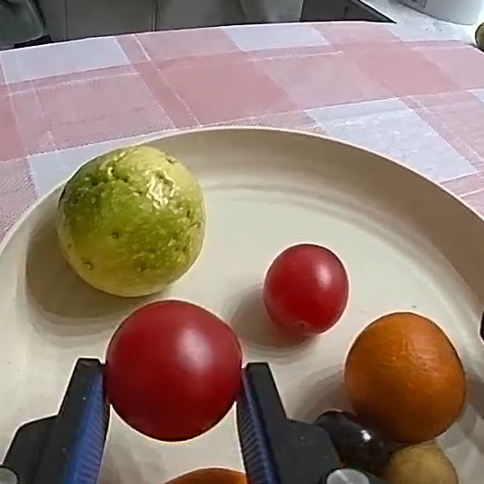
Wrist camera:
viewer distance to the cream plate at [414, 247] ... 21.5 centimeters
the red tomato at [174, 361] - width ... 3.0 centimeters
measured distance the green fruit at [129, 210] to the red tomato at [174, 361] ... 6.3 centimeters
